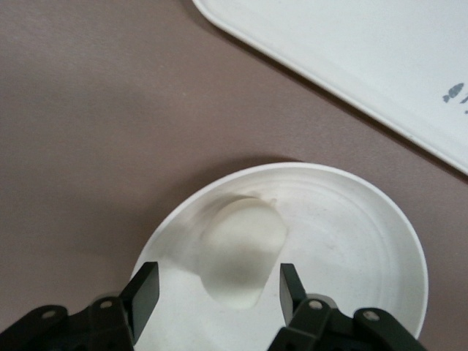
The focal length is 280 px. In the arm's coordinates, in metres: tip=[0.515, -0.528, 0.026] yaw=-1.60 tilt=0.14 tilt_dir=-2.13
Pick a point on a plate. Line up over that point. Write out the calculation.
Plate: at (353, 248)
Spot straight below the gripper: (218, 285)
Error right in the picture ≈ 0.095 m
Error up in the picture ≈ 0.007 m
Picture right, in the arm's axes = (cos(yaw), sin(yaw)) = (cos(-1.60), sin(-1.60)) = (-0.029, -1.000)
Picture up, in the arm's axes = (-sin(yaw), cos(yaw)) = (1.000, -0.029)
Move = error right × picture right + error up × picture up = 0.095 × (-0.029, -1.000) + 0.007 × (1.000, -0.029) = (0.004, -0.095) m
New position = tip + move = (0.515, -0.528) + (0.004, -0.095) = (0.519, -0.623) m
Distance to move = √(0.004² + (-0.095)²) = 0.095 m
Lined up before moving (within 0.02 m)? 0.095 ≥ 0.02, so no
